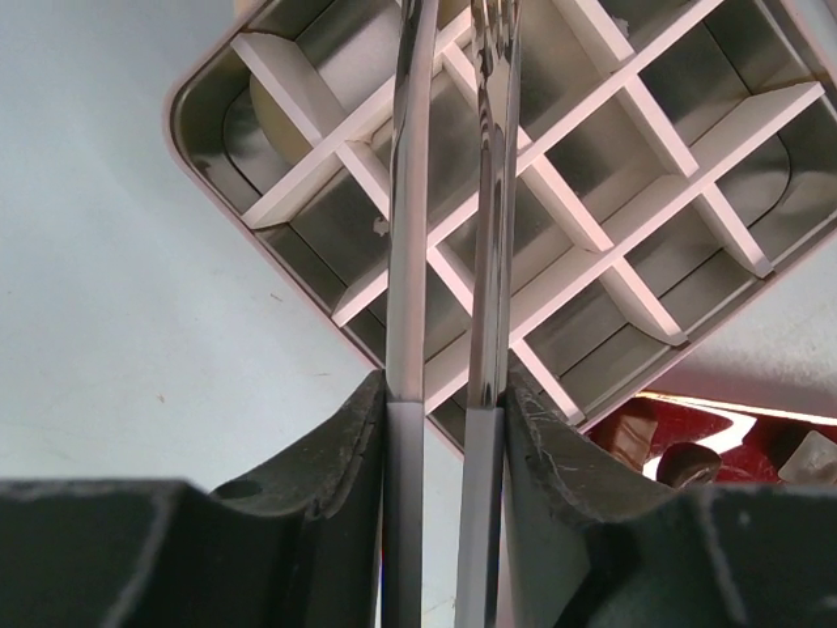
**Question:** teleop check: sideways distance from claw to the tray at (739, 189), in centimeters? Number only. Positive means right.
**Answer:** 12.7

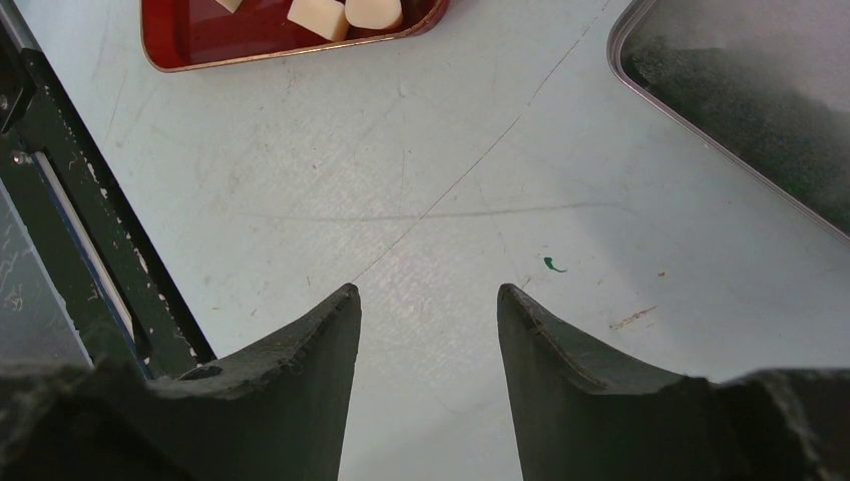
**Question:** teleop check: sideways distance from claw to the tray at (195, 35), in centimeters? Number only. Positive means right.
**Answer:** -17.2

